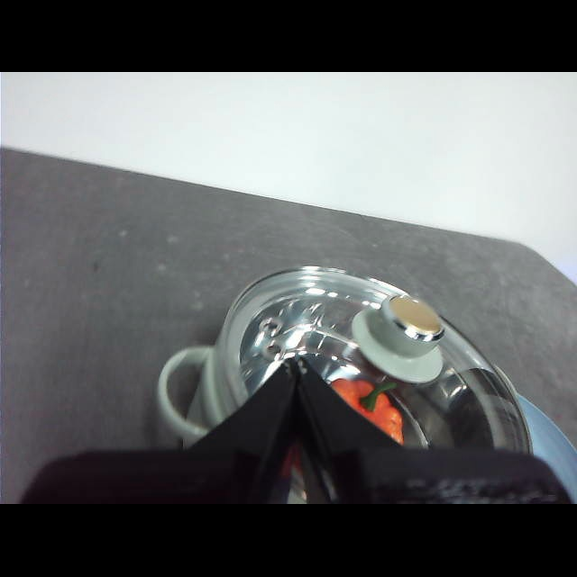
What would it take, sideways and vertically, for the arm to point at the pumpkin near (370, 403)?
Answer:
Right by 5.8 cm and down by 12.5 cm.
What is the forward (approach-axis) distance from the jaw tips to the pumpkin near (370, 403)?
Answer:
About 15.4 cm.
